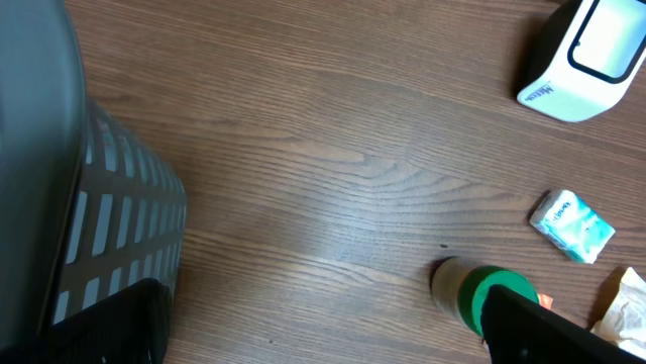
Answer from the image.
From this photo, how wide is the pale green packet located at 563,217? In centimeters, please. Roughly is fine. Approx. 5 cm
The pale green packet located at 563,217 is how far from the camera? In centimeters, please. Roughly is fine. Approx. 36 cm
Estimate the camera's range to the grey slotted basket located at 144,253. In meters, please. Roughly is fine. Approx. 0.21 m
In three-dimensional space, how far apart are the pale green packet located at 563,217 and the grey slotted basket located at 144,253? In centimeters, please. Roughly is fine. Approx. 41 cm
